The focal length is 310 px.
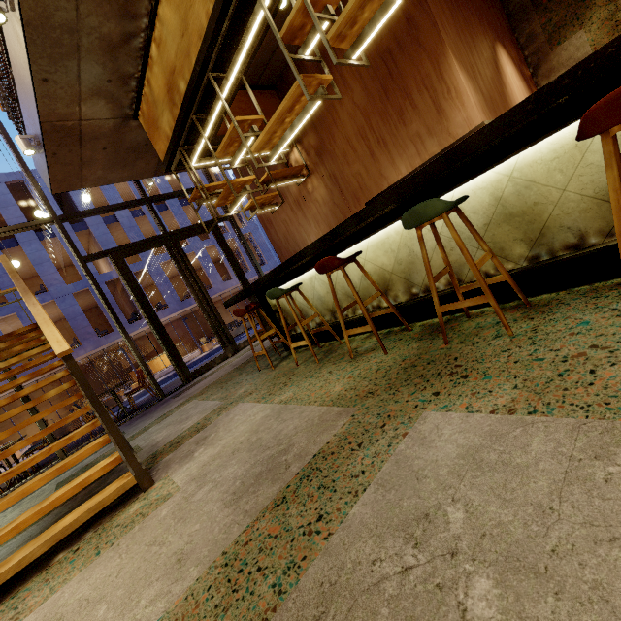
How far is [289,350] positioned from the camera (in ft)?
16.6

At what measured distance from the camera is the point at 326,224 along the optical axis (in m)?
6.86

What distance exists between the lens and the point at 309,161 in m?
6.45

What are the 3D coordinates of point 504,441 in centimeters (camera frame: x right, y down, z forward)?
(75, 51, 120)

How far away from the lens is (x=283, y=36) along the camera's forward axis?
9.36ft

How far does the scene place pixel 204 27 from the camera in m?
3.33

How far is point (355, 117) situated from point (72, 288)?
22.6 m

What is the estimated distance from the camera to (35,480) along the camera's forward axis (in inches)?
101

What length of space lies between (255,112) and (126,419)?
6.82 metres

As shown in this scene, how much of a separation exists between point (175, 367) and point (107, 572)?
617 centimetres

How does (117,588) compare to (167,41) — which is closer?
(117,588)

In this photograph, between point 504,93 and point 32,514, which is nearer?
point 32,514

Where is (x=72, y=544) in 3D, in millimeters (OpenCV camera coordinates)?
(-1738, 1710, 2266)

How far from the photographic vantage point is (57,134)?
473 centimetres

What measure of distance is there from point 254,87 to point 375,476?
6859 millimetres

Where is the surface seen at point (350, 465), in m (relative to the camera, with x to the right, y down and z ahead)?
(0.20, 0.76, 1.53)

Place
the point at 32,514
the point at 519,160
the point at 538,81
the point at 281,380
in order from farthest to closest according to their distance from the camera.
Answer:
the point at 538,81, the point at 281,380, the point at 32,514, the point at 519,160

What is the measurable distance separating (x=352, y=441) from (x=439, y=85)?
4943mm

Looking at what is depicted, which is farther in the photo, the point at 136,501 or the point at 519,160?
the point at 136,501

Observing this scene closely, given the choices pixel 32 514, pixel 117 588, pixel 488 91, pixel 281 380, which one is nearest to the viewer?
pixel 117 588

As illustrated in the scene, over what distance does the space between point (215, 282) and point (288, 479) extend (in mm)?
26288

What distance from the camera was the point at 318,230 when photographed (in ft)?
23.3

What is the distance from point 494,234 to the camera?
242 cm
